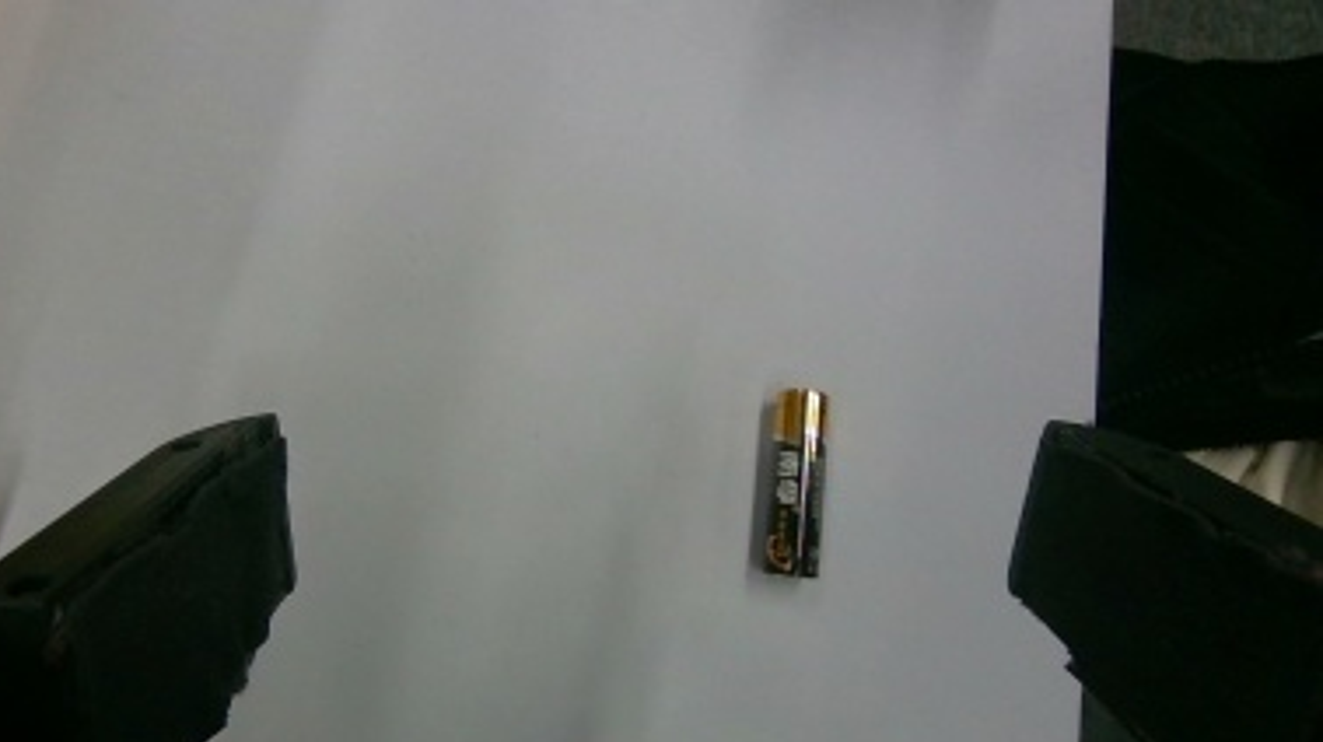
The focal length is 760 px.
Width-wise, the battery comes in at 14 mm.
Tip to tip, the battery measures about 49 mm.
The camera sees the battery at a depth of 201 mm.
